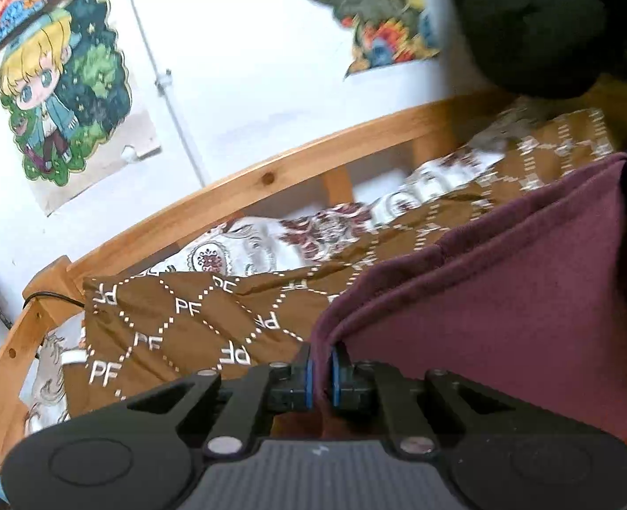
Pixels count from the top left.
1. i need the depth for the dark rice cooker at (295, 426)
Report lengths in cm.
Not in the image.
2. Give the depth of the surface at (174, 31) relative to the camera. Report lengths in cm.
41.3 cm.
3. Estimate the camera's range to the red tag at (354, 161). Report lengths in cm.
Red tag not found.
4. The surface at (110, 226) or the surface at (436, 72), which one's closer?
The surface at (110, 226).
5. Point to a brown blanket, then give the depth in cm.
(177, 318), 33.7 cm
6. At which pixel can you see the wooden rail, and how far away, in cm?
(270, 176), 50.7 cm
